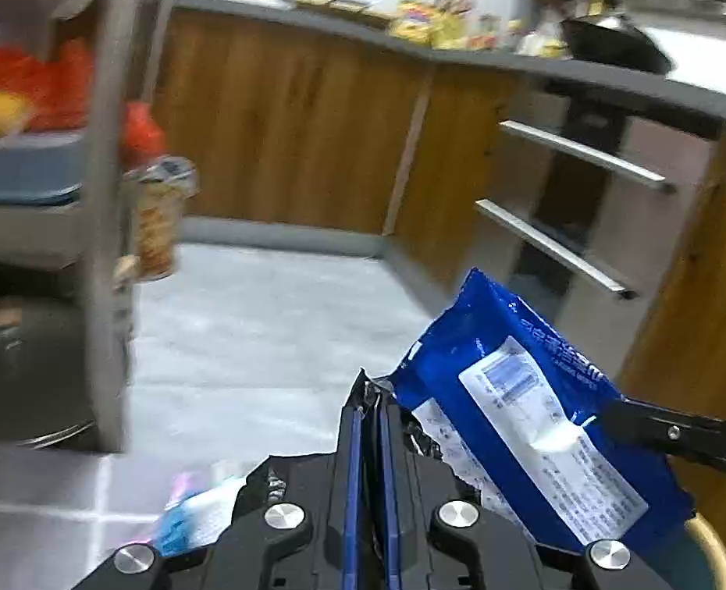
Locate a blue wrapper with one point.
[536, 420]
